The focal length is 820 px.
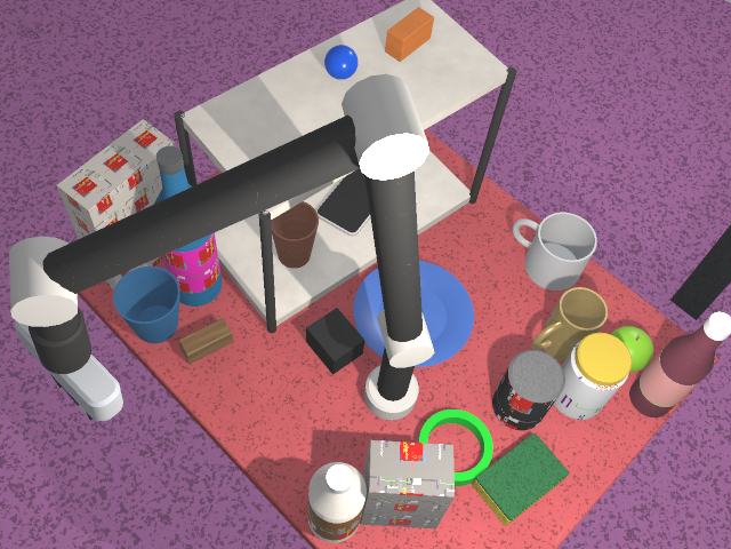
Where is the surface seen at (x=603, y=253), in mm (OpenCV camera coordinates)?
(701, -62, 2442)

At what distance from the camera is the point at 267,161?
2.127ft

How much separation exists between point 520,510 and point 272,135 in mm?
564

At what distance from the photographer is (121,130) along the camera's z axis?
255.2 cm

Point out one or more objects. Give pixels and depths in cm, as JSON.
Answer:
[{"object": "ball", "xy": [340, 62], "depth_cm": 102.3}, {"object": "block", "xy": [409, 34], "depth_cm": 105.4}, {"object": "cup", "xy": [149, 302], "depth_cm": 118.4}]

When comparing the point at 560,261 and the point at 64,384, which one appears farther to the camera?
the point at 560,261

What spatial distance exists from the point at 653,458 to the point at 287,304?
1336 mm

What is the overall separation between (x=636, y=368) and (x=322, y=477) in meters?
0.491

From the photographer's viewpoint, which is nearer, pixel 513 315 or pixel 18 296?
pixel 18 296

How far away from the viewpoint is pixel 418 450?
96.0 cm

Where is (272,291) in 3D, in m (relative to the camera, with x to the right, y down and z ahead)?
(-0.123, 0.022, 1.085)

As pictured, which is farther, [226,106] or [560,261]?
[560,261]

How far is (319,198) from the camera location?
129.5 cm

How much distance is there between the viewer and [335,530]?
987 mm

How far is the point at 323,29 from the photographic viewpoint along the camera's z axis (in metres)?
2.838

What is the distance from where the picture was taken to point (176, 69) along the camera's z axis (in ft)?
8.853

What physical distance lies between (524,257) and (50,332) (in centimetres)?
75.9

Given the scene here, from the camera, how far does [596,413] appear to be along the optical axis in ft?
3.754
